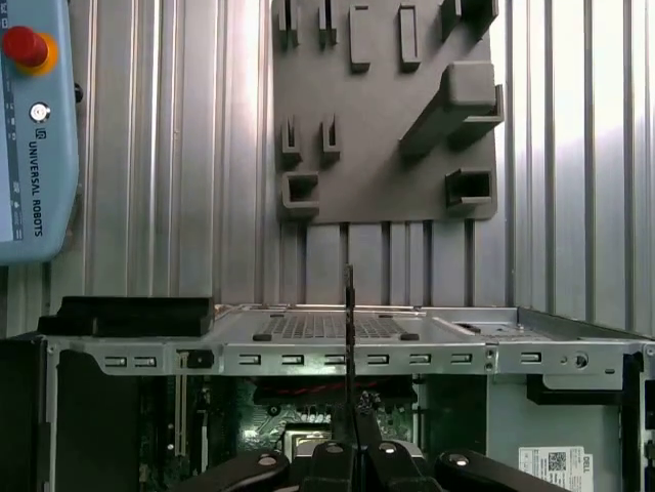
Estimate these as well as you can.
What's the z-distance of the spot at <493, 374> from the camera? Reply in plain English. Roughly 22.6 cm from the viewpoint.
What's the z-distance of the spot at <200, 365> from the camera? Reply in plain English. Roughly 20.7 cm from the viewpoint.
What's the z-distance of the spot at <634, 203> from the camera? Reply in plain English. Roughly 38.9 cm from the viewpoint.
